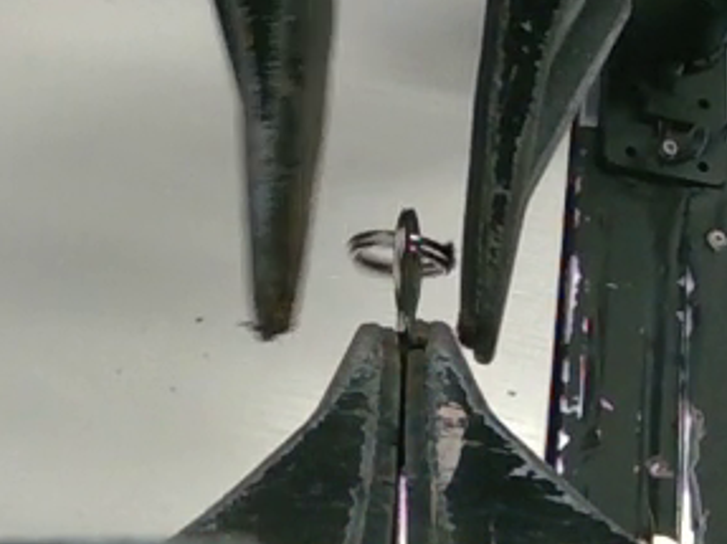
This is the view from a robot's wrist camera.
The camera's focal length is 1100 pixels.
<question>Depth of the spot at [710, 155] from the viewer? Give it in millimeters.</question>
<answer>574</answer>
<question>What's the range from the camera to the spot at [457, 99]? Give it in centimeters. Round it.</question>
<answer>58</answer>
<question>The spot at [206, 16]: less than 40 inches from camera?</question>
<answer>Yes.</answer>
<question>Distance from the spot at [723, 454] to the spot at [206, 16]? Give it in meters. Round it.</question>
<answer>0.34</answer>
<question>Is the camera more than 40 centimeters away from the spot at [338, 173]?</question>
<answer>Yes.</answer>
